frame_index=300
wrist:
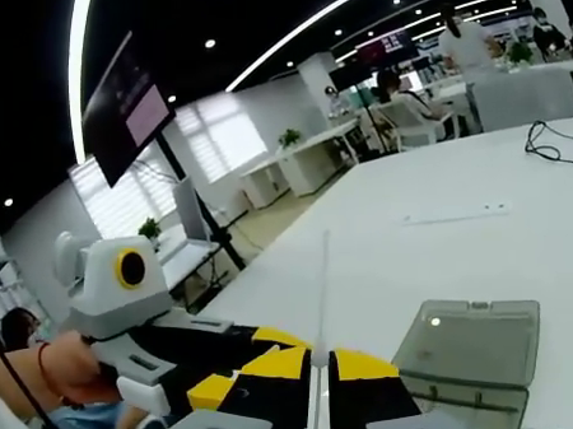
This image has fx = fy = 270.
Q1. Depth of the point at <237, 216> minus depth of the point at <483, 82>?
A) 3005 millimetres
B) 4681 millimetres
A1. B) 4681 millimetres

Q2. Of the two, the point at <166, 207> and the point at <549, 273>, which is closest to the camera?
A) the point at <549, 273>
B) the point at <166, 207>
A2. A) the point at <549, 273>

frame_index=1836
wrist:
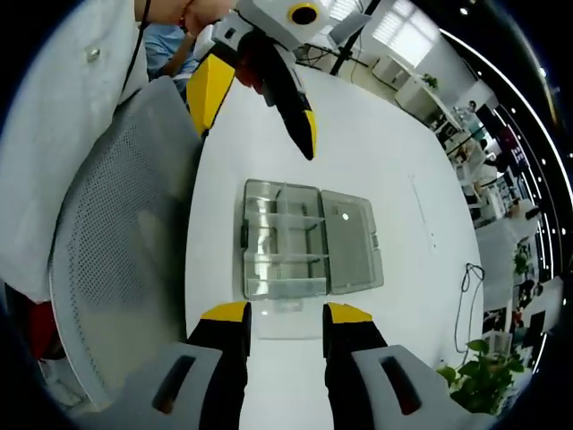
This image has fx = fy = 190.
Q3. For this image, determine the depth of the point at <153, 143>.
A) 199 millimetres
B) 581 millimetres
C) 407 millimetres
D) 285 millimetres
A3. A) 199 millimetres

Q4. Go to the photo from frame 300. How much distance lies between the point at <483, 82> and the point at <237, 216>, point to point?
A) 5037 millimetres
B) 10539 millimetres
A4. A) 5037 millimetres

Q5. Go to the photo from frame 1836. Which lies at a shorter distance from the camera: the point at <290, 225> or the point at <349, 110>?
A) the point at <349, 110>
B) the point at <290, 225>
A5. B) the point at <290, 225>

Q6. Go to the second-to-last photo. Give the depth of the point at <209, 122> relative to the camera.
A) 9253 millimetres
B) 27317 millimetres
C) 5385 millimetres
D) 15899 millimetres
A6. C) 5385 millimetres

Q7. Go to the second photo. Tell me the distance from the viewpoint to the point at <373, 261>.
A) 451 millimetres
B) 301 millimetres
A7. B) 301 millimetres

